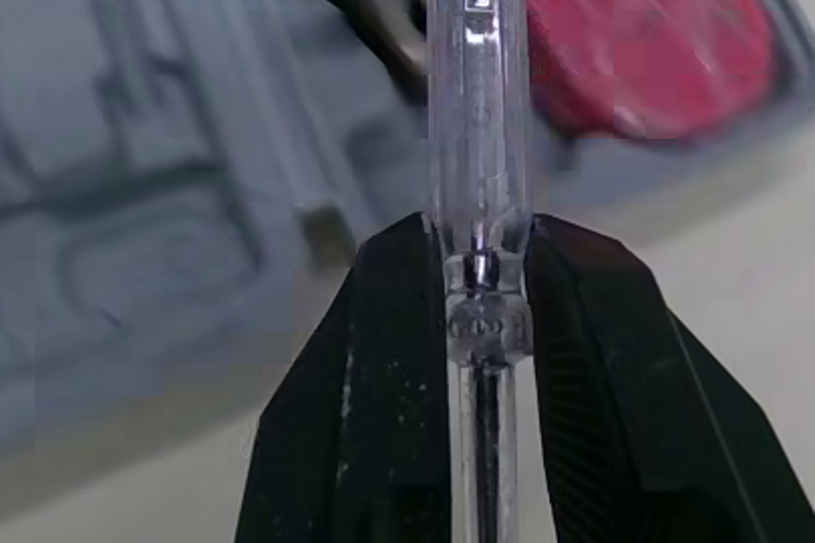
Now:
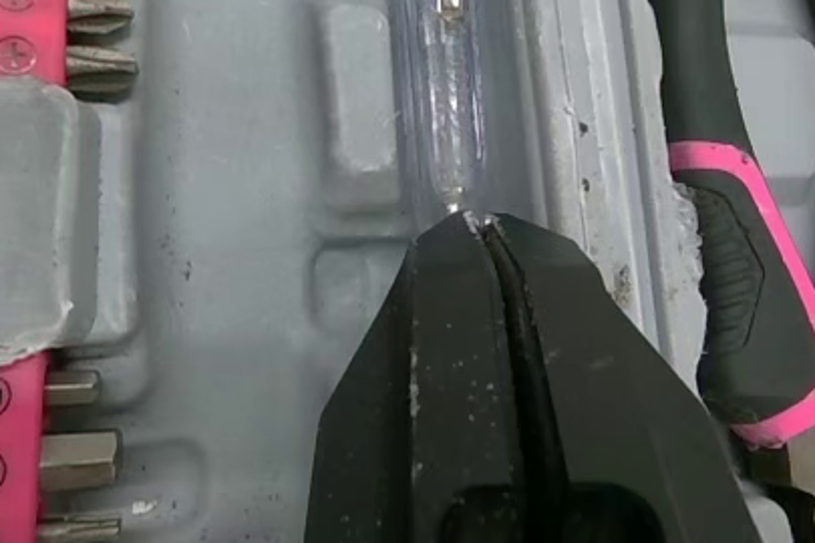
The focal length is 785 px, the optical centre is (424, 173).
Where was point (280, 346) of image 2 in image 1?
out of view
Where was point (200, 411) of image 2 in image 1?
out of view
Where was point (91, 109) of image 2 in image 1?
out of view
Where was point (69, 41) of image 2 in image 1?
out of view
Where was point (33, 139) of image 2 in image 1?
out of view
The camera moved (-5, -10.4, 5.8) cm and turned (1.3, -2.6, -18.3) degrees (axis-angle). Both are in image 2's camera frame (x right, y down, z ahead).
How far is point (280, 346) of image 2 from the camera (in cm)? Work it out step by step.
In image 1: out of view, so can't triangulate
Estimated depth ≈ 9.8 cm
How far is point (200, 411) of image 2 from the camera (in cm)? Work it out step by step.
In image 1: out of view, so can't triangulate
Estimated depth ≈ 9.4 cm
